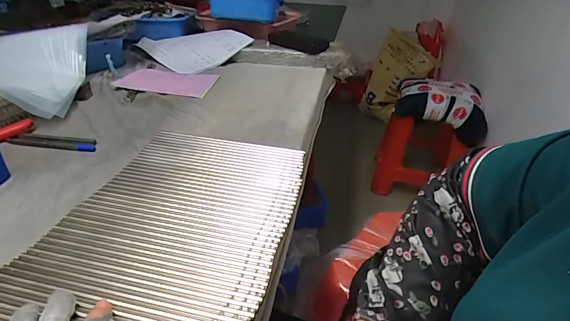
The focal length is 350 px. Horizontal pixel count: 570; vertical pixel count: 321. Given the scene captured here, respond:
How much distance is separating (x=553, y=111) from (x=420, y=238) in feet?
4.682

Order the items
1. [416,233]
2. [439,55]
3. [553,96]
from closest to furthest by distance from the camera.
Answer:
[416,233]
[553,96]
[439,55]

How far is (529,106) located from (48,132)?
1596 millimetres

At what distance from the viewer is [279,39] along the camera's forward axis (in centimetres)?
88.5

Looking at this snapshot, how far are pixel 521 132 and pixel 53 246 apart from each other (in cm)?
159.2

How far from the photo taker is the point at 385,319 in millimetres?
289

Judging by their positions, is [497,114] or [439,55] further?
[439,55]

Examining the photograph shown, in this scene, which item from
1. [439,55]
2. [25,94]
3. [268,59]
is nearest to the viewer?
[25,94]

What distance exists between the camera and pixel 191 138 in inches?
20.25

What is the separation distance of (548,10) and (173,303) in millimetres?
1661

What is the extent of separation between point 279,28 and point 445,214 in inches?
29.23

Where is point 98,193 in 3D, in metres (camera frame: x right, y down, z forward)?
(-0.218, 0.038, 0.405)

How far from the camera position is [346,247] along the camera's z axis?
0.708 meters

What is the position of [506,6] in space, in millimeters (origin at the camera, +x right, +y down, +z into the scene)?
(873, -609, 1370)

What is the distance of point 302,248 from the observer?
1.106 meters

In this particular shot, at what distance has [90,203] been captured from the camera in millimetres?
388

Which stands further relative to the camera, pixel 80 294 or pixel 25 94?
pixel 25 94

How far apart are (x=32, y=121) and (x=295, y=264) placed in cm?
79.7

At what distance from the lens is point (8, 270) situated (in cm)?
30.8

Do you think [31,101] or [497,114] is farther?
[497,114]

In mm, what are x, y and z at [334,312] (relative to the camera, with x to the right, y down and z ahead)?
(90, 278, 636)

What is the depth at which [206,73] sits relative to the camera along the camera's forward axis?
0.789m

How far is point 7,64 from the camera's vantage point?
2.006 ft
